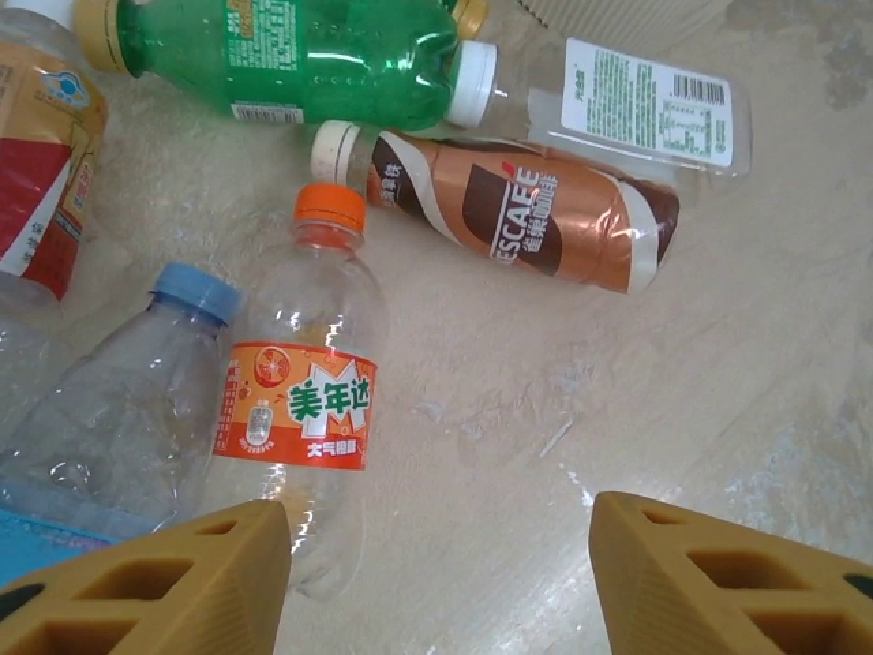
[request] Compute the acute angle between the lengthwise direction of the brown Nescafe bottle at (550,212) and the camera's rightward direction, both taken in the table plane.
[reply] 15°
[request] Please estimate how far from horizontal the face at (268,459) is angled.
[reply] 20°
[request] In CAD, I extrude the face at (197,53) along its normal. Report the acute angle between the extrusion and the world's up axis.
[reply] 53°
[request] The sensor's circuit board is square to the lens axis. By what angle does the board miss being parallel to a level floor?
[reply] 17°
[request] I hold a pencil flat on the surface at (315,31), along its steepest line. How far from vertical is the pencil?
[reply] 66°
